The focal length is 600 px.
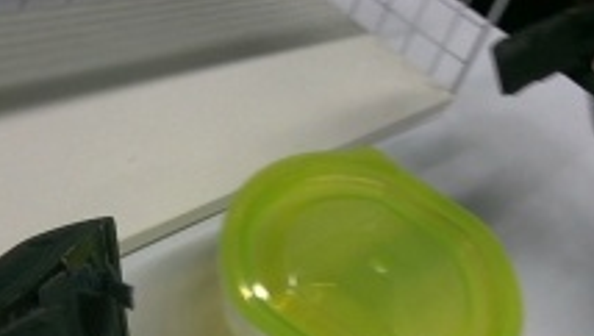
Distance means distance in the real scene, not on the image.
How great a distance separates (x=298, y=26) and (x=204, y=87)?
0.352 feet

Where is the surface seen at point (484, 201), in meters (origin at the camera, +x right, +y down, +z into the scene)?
(0.111, 0.020, 0.348)

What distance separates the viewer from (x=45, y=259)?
0.077 metres

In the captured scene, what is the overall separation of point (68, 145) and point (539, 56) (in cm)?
21.0

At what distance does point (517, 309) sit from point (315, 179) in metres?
0.085

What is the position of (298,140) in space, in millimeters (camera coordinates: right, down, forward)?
(2, -14, 316)

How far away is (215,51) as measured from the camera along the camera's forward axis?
35.3 centimetres

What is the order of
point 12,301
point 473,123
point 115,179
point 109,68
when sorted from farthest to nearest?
point 473,123 > point 109,68 > point 115,179 > point 12,301

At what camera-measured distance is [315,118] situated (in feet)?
1.100

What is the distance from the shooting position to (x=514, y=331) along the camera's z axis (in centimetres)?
18.9

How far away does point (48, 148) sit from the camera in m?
0.262

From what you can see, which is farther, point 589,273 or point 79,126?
point 589,273

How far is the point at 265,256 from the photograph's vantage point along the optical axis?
194mm

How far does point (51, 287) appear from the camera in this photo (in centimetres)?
7.4

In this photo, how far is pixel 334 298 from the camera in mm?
206

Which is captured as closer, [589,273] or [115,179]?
[115,179]

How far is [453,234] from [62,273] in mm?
166

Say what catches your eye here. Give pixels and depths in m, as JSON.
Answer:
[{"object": "tub", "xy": [370, 284], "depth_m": 0.210}]
